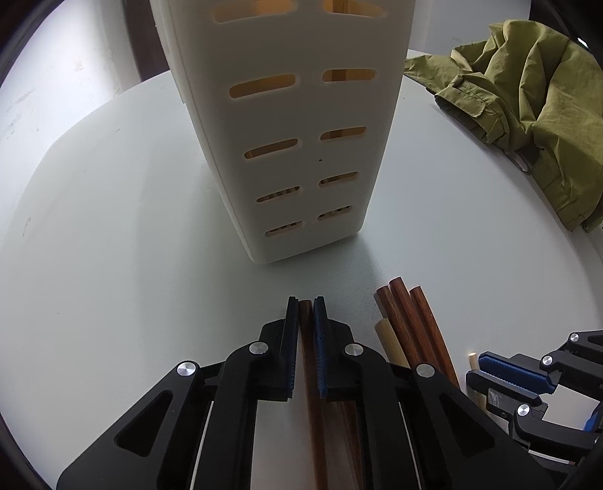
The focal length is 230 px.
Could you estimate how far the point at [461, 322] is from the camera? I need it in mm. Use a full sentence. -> The point at [461, 322] sits 117 millimetres from the camera.
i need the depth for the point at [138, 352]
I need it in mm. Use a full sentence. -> The range from the camera to the point at [138, 352] is 108 millimetres.
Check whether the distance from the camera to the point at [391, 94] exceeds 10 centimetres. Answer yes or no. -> no
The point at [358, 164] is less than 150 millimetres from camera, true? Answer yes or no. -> yes
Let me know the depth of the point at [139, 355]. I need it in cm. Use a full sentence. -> In camera coordinates, the point at [139, 355] has a depth of 10.7 centimetres.
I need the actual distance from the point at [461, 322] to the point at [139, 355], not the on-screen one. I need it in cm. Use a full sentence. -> The actual distance between the point at [461, 322] and the point at [139, 355] is close to 20.4 centimetres.
